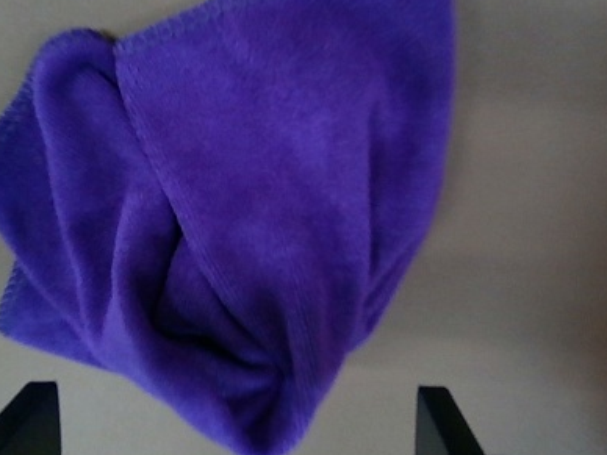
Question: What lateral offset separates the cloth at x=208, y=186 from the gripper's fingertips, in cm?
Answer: left 1.2

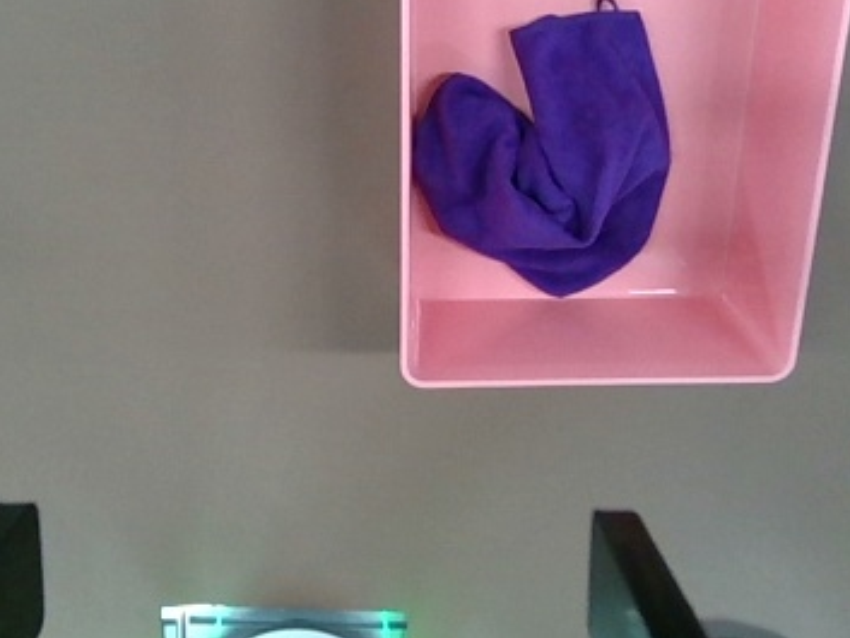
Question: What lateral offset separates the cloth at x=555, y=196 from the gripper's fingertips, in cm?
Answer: right 12.0

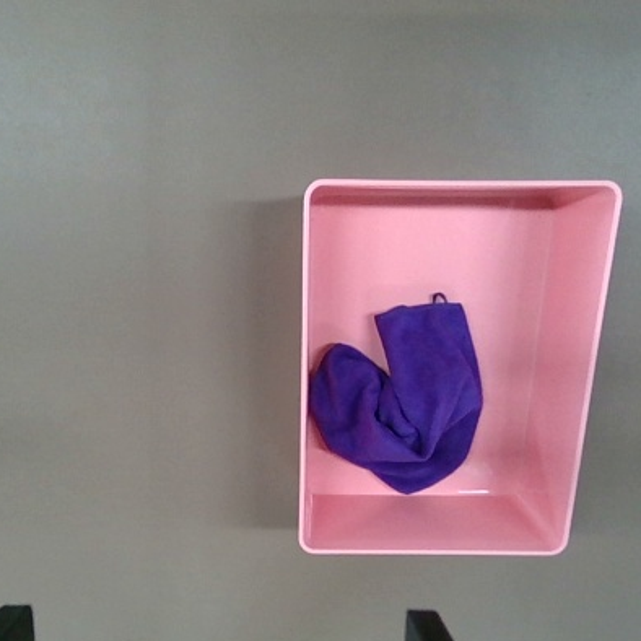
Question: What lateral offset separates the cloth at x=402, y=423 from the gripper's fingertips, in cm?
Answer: right 14.1

